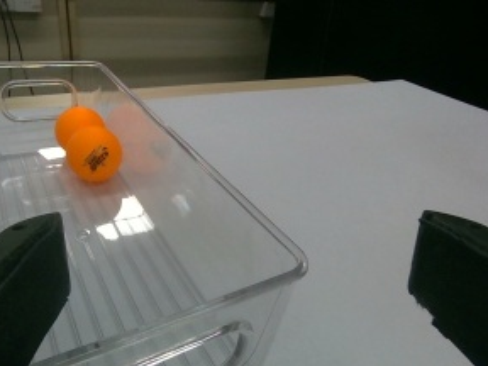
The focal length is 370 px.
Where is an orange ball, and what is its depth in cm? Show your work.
Position in the image: (92, 144)
Edge pixels: (66, 155), (121, 155)
Span in the image = 121 − 66 = 55 px
Actual span ≈ 4.0 cm
Distance = focal length × actual span ÷ span in the image = 370 × 4.0 ÷ 55 = 26.9 cm
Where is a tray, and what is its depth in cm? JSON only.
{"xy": [185, 265], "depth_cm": 22.1}
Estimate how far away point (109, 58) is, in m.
1.502
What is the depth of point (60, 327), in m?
0.179
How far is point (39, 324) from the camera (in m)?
0.075
